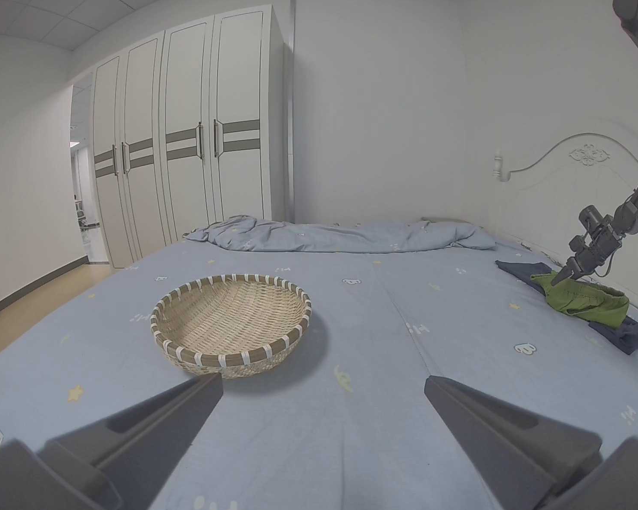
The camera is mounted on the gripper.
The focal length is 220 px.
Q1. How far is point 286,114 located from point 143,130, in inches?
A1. 43

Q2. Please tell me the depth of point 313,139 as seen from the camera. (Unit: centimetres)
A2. 171

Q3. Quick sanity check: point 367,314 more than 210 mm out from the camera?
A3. yep

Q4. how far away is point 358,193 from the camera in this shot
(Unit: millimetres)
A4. 1831

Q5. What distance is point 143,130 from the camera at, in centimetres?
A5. 121

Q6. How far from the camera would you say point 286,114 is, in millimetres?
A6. 1623

